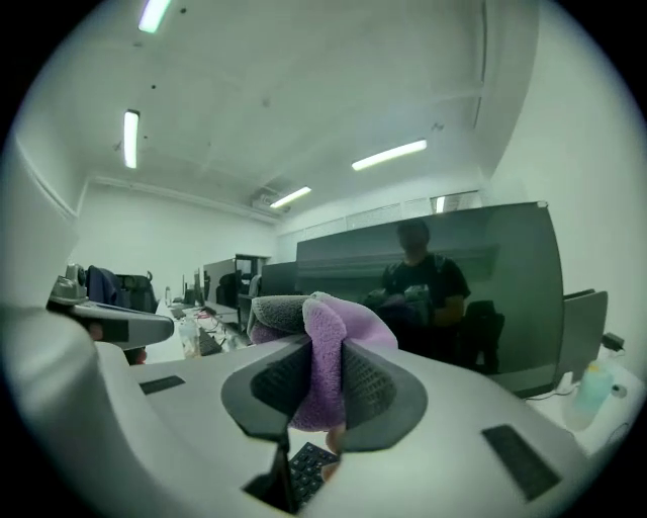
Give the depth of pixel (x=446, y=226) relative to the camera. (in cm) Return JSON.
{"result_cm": 24.6}
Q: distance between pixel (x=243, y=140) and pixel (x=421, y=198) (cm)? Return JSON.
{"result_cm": 344.9}
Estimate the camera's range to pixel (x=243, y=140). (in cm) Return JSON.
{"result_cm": 215.4}
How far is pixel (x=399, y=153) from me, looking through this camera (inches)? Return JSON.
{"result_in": 77.7}
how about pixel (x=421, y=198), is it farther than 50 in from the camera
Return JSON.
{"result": true}
